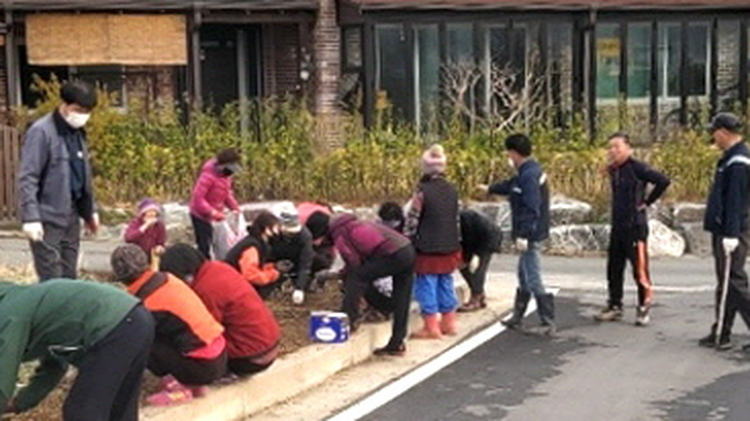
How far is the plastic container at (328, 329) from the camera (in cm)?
728.3
